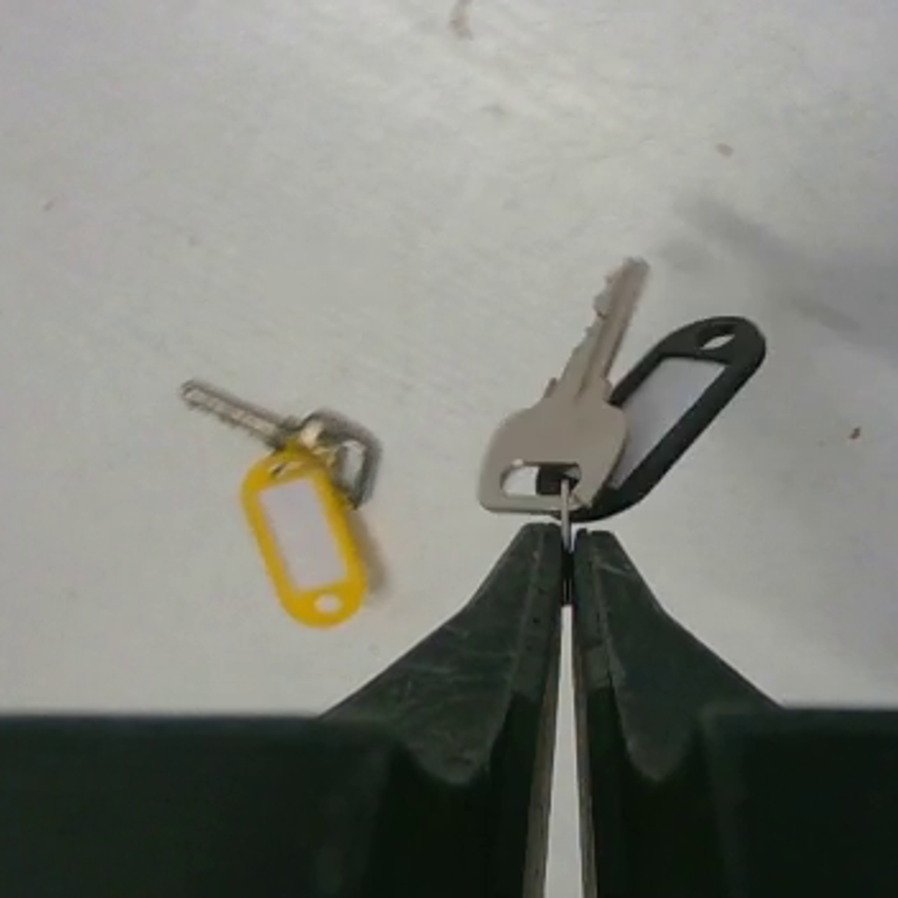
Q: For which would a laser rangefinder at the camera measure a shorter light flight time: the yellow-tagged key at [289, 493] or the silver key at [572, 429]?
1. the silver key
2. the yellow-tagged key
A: 1
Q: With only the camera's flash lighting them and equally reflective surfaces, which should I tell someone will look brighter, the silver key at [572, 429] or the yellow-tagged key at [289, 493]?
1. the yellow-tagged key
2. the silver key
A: 2
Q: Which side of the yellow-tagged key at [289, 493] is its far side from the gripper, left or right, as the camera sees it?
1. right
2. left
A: 2
